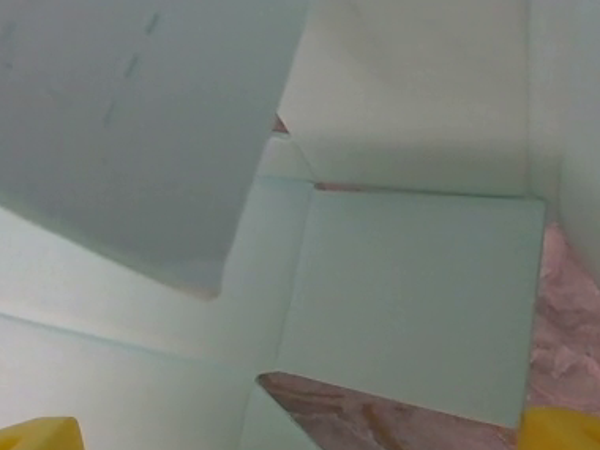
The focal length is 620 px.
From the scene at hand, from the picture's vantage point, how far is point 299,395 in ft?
0.615

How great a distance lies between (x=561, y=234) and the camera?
0.171 m

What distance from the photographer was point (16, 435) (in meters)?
0.084

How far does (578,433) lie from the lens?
8.2cm

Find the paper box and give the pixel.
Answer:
(417, 305)

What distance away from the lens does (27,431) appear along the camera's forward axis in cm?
8.5

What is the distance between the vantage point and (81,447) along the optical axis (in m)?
0.096
